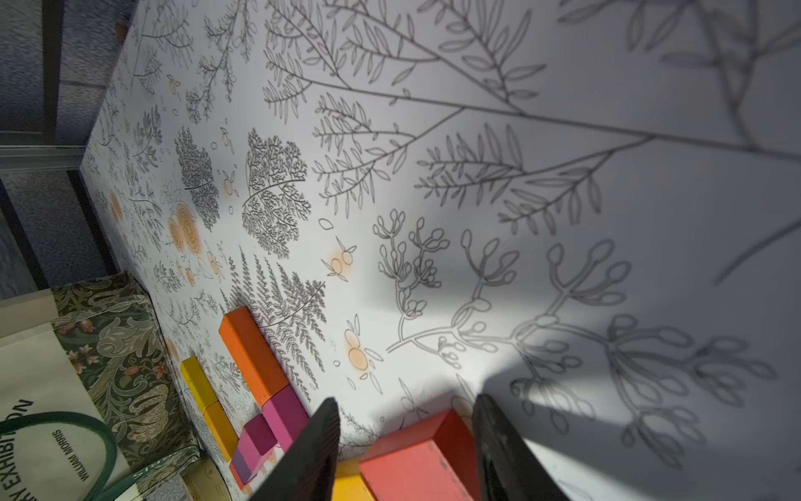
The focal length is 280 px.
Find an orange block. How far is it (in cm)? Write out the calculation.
Location: (265, 378)
Edge pixels: (229, 312), (273, 394)
Size in the image = sqrt((273 - 229)**2 + (394 - 312)**2) = 93 px
Actual size ~ 5.9 cm
Depth = focal length * actual size / size in the image = 280 * 5.9 / 93 = 17.8 cm
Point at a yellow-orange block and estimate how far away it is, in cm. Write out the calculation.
Location: (193, 373)
Edge pixels: (186, 359), (209, 405)
Size in the image = sqrt((209 - 186)**2 + (405 - 359)**2) = 51 px
Actual size ~ 5.8 cm
Depth = focal length * actual size / size in the image = 280 * 5.8 / 51 = 31.8 cm
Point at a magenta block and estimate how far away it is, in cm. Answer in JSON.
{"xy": [285, 413], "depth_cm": 17.6}
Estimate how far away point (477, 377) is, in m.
0.10
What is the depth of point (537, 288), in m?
0.08
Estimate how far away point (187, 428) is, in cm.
49.9
